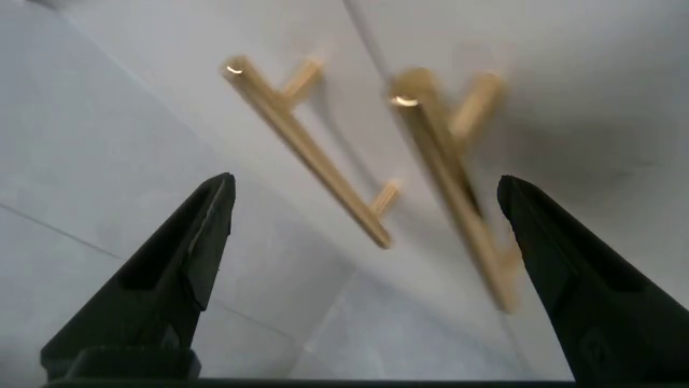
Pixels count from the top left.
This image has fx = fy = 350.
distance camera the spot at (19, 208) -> About 405 mm from the camera.
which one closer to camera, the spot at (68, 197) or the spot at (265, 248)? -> The spot at (68, 197) is in front.
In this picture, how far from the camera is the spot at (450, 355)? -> Maybe 701 mm.
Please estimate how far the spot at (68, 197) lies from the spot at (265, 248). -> Around 306 mm, point to point.
